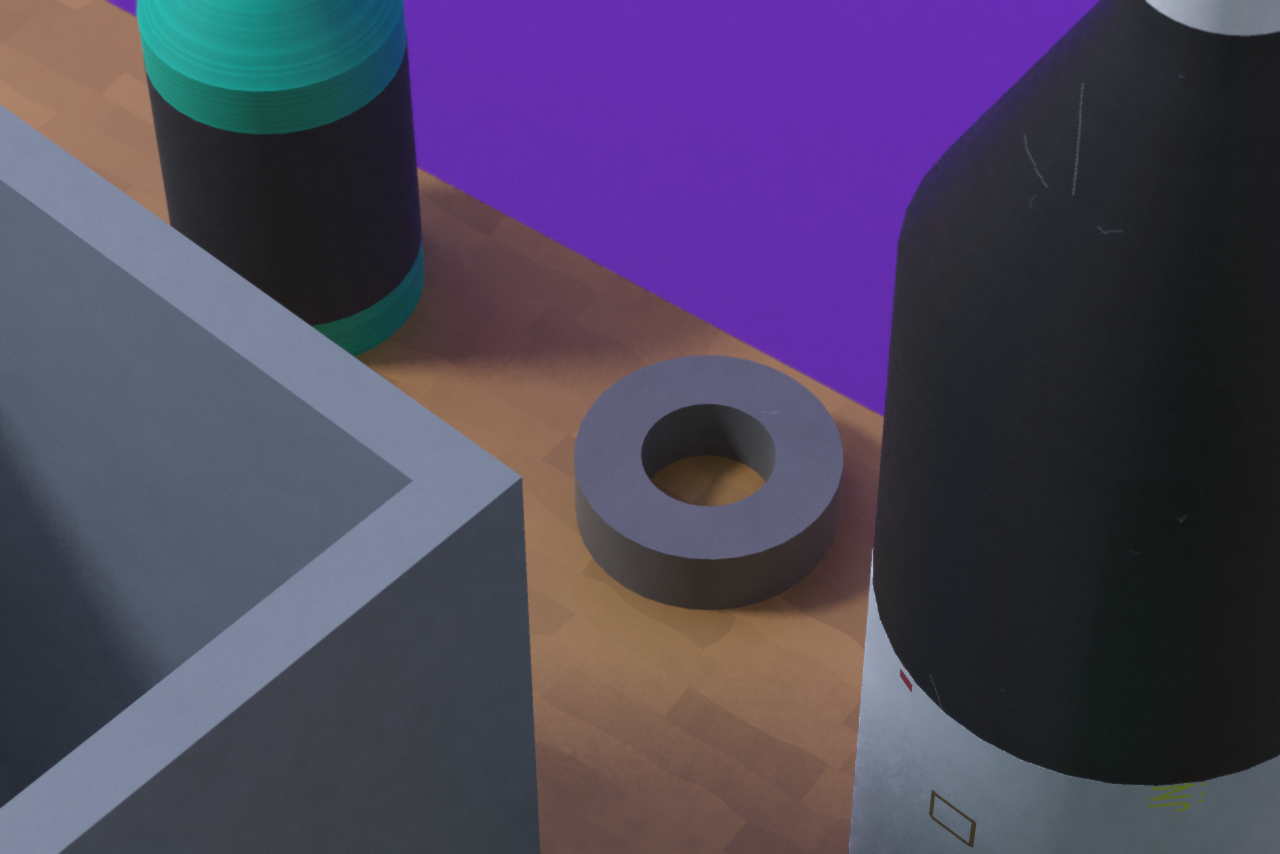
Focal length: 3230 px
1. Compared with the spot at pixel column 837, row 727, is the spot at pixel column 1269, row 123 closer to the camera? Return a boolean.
true
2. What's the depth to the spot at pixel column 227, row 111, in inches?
29.3
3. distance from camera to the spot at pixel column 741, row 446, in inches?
30.8
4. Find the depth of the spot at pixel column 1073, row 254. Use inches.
18.6
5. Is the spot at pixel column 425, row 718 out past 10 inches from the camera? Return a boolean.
true
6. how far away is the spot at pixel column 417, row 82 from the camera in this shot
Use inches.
51.9
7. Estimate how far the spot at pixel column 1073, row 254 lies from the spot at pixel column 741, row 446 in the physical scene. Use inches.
12.3
